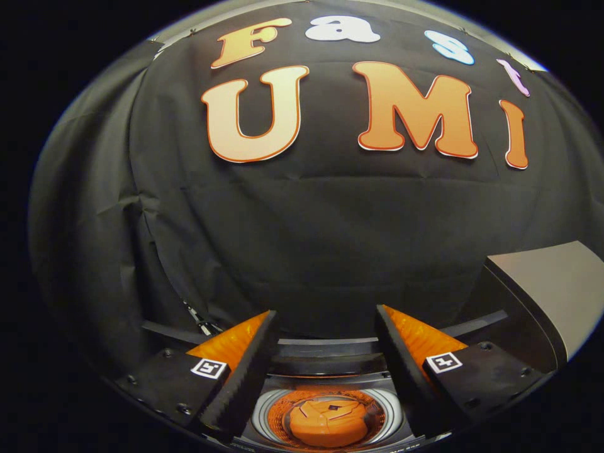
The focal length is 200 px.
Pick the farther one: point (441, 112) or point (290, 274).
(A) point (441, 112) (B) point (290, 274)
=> B
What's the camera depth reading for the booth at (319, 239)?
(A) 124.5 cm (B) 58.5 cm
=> B
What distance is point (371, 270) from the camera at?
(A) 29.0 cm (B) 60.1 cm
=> B
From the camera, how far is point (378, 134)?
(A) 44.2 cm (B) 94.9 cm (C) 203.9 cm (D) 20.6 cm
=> A
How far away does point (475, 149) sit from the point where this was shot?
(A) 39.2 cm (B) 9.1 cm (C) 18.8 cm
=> A
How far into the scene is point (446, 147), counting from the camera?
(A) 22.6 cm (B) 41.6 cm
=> B
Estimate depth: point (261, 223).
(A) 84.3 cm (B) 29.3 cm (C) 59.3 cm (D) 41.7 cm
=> C
